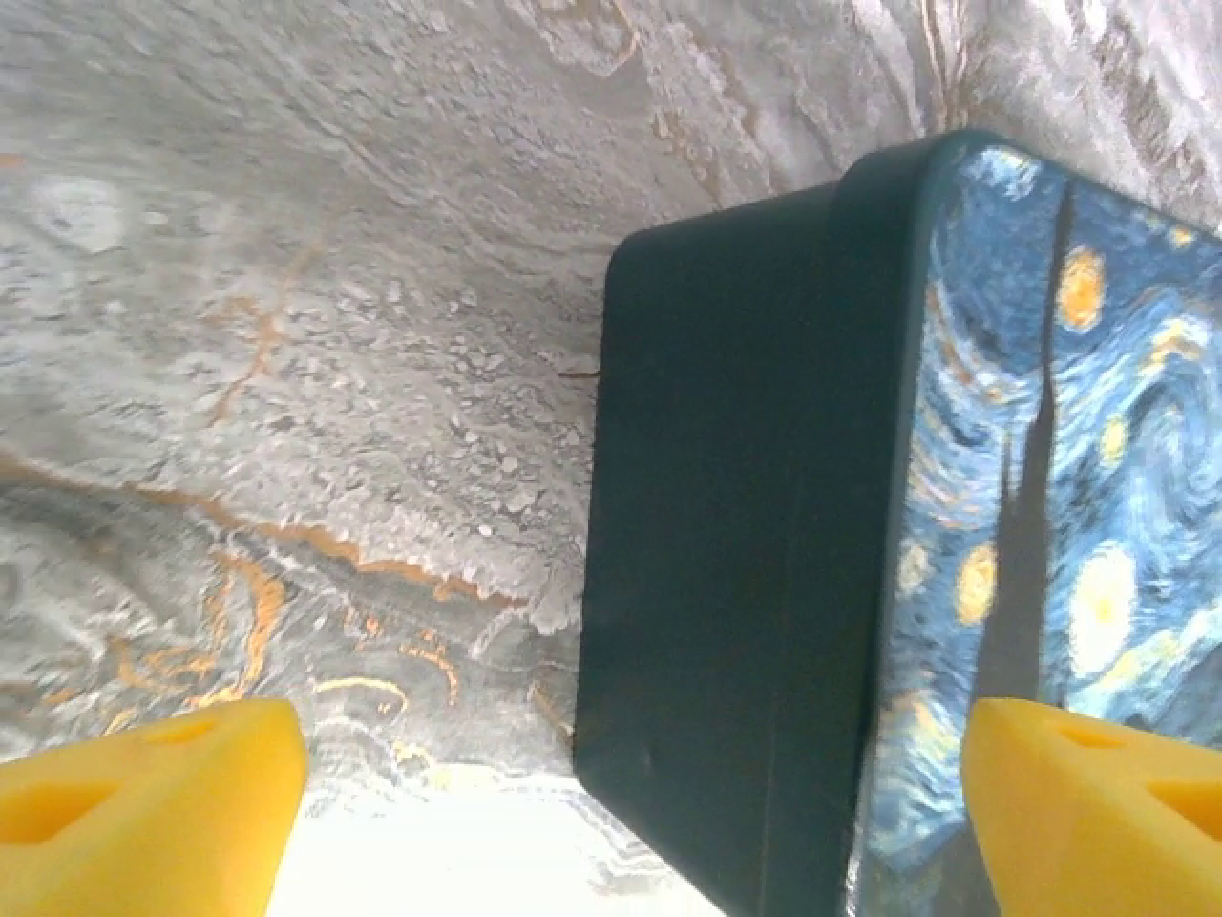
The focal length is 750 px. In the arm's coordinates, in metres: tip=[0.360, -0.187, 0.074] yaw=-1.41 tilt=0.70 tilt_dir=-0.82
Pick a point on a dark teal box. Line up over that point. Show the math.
Dark teal box: at (909, 434)
Spot straight below the gripper: (451, 624)
Offset right in the picture ≈ 0.030 m
Offset up in the picture ≈ 0.038 m
Picture right, in the arm's axes = (cos(yaw), sin(yaw)) = (cos(-1.41), sin(-1.41)) = (0.160, -0.987)
Picture up, in the arm's axes = (-sin(yaw), cos(yaw)) = (0.987, 0.160)
Move = offset right × picture right + offset up × picture up = 0.030 × (0.160, -0.987) + 0.038 × (0.987, 0.160) = (0.042, -0.024) m
New position = tip + move = (0.360, -0.187) + (0.042, -0.024) = (0.402, -0.211) m
Distance to move = √(0.042² + (-0.024)²) = 0.048 m
Lined up before moving (within 0.02 m)? 0.048 ≥ 0.02, so no
